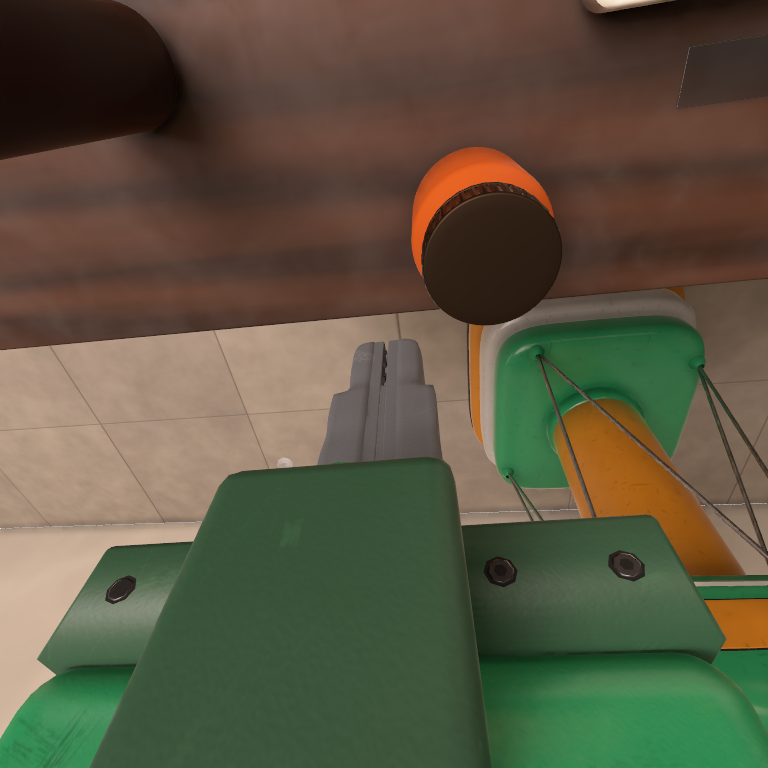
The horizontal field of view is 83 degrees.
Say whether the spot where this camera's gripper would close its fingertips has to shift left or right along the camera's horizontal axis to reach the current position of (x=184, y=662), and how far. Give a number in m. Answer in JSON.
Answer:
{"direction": "left", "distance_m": 0.021}

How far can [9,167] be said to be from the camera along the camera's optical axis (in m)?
0.254

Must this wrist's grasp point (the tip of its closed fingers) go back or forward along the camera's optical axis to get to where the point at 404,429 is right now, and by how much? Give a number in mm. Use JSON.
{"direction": "back", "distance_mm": 49}

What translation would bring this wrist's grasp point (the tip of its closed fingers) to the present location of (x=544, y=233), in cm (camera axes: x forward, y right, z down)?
(1.0, 5.9, -5.5)

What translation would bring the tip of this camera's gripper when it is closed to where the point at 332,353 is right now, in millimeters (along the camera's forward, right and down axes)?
(1037, -144, -80)

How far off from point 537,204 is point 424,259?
0.046 metres

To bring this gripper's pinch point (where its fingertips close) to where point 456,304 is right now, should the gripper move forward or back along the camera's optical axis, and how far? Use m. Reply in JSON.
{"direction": "forward", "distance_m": 0.030}

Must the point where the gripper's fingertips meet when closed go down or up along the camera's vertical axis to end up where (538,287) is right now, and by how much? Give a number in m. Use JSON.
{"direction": "up", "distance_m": 0.036}

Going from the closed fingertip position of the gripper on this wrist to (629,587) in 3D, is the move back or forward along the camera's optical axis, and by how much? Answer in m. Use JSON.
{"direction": "back", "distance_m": 0.098}

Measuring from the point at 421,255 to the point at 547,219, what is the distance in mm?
52

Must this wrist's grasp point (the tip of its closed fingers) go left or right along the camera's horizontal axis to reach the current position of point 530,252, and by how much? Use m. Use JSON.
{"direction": "right", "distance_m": 0.055}

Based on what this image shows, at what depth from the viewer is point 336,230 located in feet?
0.860

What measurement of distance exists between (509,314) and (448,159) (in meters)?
0.090

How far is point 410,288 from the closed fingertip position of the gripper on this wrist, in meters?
0.136

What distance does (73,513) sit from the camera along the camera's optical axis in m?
1.692

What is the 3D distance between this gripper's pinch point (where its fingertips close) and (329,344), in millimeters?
1037

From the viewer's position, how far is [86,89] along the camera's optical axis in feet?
0.529

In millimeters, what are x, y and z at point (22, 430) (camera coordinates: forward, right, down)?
(1447, -1202, 155)

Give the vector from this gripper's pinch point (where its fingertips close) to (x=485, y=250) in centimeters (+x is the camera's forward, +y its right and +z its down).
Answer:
(1.6, 3.8, -5.0)

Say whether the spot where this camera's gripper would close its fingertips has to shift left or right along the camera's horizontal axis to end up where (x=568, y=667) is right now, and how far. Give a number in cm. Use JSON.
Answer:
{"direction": "right", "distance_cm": 2.0}
